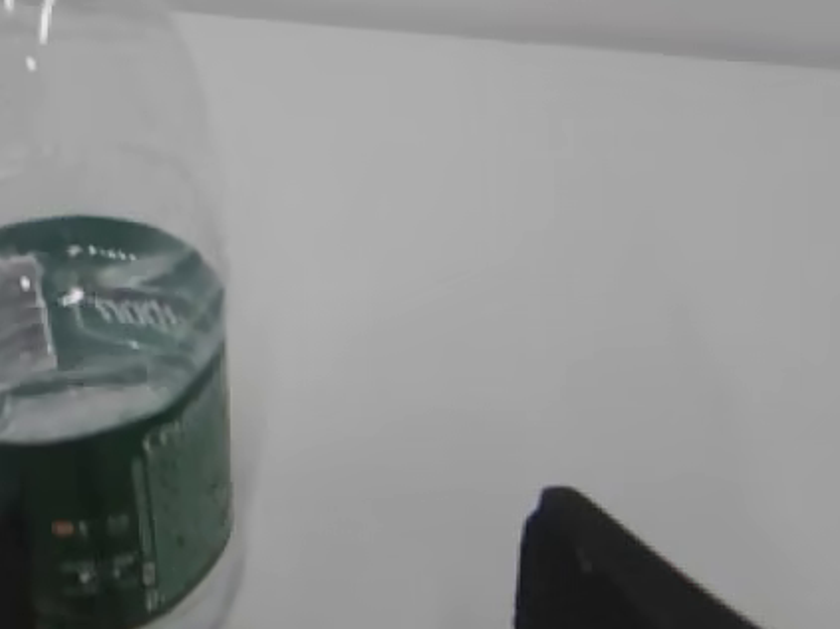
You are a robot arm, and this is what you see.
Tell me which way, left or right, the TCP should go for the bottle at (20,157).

For the bottle at (20,157), it's left.

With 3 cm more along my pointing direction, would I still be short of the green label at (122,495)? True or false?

False

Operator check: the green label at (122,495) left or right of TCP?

Left, as far as I can tell.

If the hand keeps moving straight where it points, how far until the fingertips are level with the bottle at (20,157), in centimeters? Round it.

24 cm from the fingertips.

